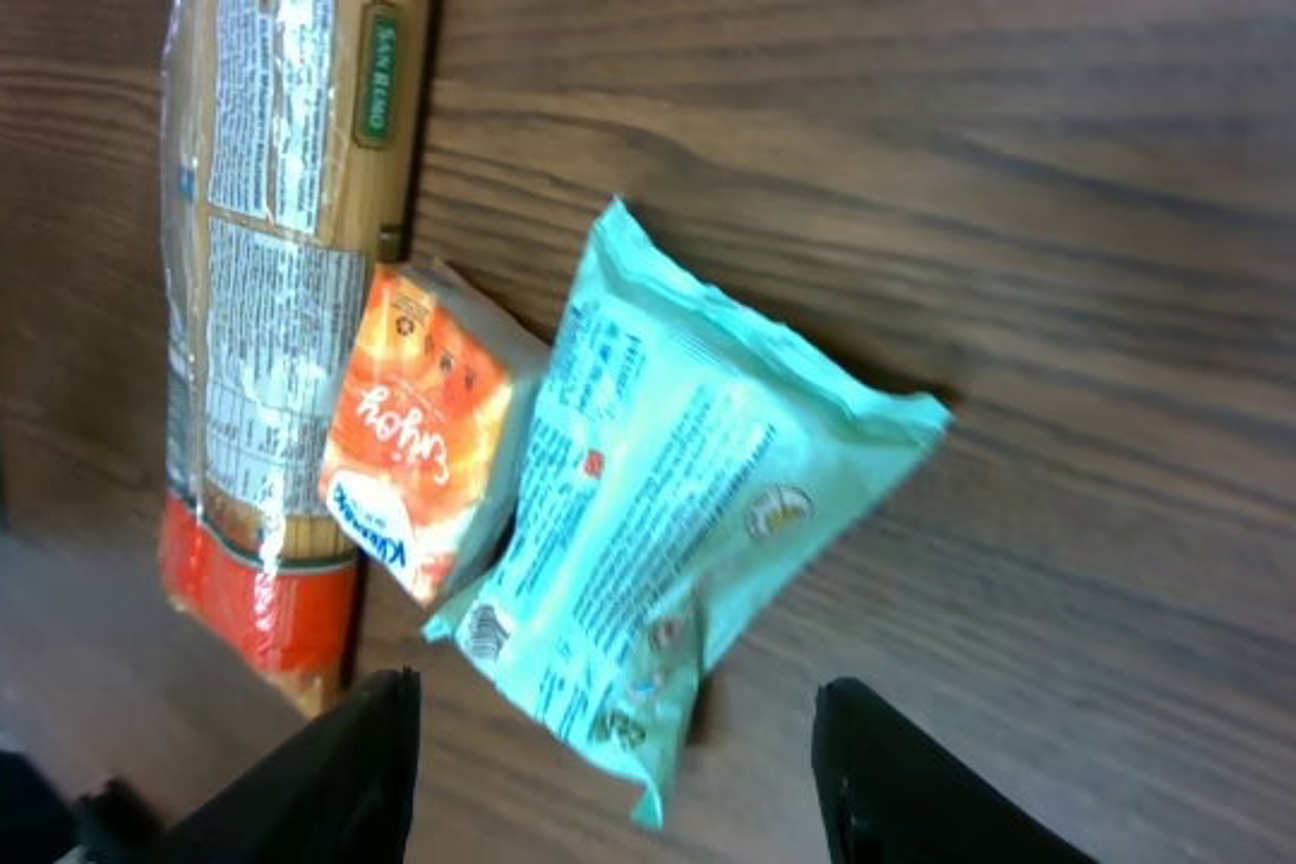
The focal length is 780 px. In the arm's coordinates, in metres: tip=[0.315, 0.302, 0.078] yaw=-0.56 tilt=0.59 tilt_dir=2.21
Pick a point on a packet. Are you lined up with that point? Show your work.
Packet: at (714, 452)
Spot straight below the gripper: (813, 536)
Offset right in the image ~ -0.017 m
Offset up in the image ~ 0.016 m
Image right, in the arm's axes = (cos(yaw), sin(yaw)) = (cos(-0.56), sin(-0.56)) = (0.847, -0.531)
Image up, in the arm's axes = (-sin(yaw), cos(yaw)) = (0.531, 0.847)
Move = offset right * image right + offset up * image up = -0.017 * (0.847, -0.531) + 0.016 * (0.531, 0.847) = (-0.006, 0.023) m
New position = tip + move = (0.315, 0.302) + (-0.006, 0.023) = (0.309, 0.325) m
Length of the move = sqrt((-0.006)**2 + 0.023**2) = 0.024 m
Lined up (within 0.02 m)? 0.024 >= 0.02, so no
